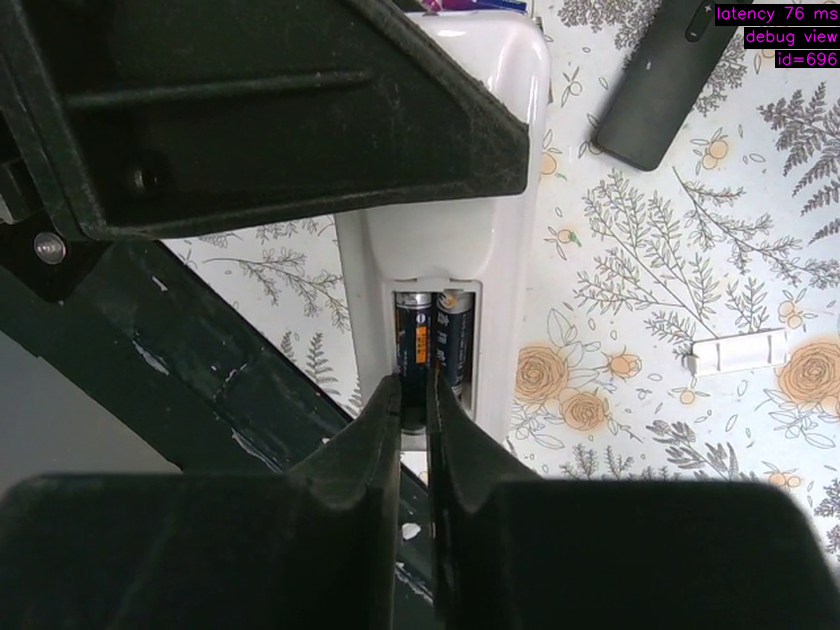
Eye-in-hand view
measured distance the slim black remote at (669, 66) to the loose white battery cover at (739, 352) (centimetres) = 17.2
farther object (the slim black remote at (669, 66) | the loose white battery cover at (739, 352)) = loose white battery cover
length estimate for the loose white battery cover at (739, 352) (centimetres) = 5.6
